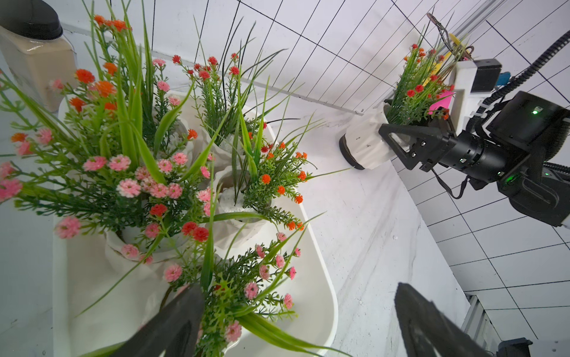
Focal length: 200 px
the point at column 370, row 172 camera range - 64.7 centimetres.
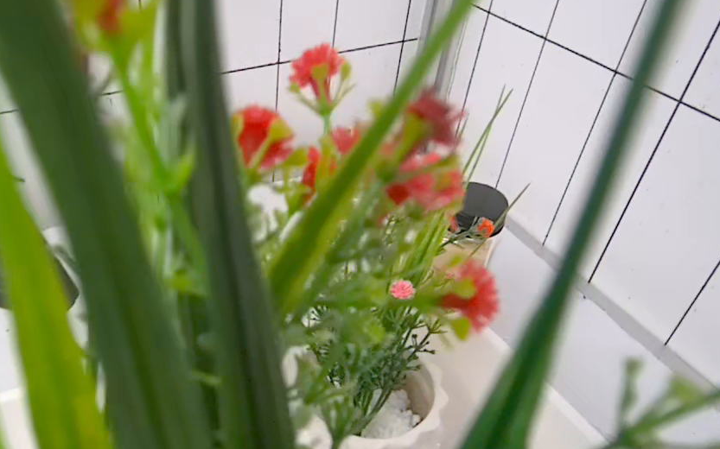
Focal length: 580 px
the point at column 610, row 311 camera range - 52.0 centimetres.
